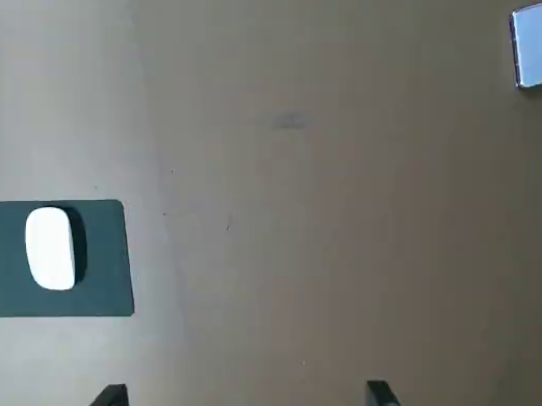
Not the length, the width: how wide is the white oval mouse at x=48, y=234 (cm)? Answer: Best guess: 6.5 cm.
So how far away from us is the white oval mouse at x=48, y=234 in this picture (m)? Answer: Around 0.523 m.
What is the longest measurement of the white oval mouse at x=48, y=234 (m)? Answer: 0.111 m or so.
